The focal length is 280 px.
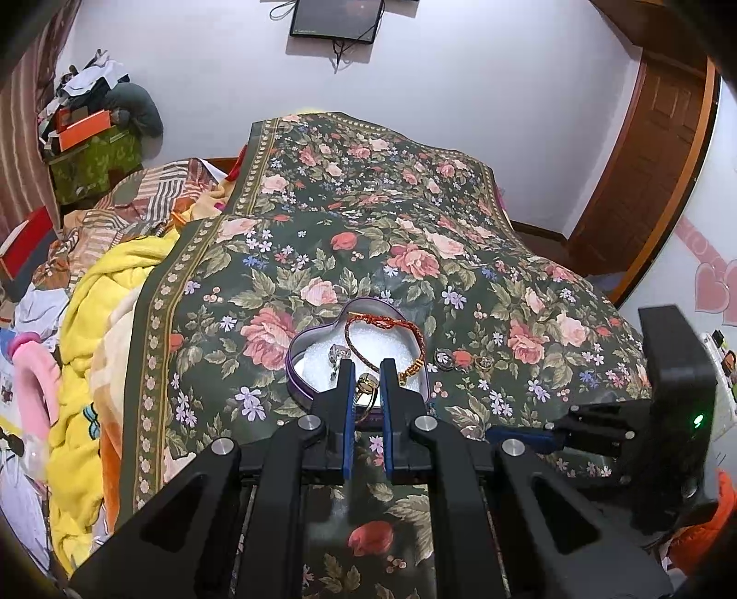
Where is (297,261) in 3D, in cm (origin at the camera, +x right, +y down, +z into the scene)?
(-7.4, -3.6, 28.1)

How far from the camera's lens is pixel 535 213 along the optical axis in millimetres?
1876

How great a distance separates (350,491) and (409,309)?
17.1 cm

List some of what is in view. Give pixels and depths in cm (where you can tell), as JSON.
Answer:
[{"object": "floral bed", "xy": [405, 221], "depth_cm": 35.4}, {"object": "heart-shaped tin", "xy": [354, 360]}, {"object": "red cord bracelet", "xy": [384, 332]}]

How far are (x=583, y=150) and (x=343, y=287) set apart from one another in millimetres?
2293

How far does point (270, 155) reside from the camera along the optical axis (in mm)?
530

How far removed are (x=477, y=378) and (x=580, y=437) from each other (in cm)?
11.7

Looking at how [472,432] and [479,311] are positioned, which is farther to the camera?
[479,311]

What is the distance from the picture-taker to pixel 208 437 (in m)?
0.157

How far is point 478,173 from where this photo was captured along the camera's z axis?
79.5cm

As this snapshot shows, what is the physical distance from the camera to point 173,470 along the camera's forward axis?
142 mm

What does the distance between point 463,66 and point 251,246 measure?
61.18 inches

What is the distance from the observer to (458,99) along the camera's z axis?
1.230m

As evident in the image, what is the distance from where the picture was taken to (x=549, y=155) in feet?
4.931

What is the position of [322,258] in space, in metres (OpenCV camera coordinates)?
(-0.049, -0.039, 0.286)

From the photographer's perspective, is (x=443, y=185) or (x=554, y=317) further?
(x=443, y=185)

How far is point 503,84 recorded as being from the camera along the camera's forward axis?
1.146 metres

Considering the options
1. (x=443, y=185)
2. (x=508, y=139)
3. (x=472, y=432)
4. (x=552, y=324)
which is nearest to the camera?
(x=472, y=432)
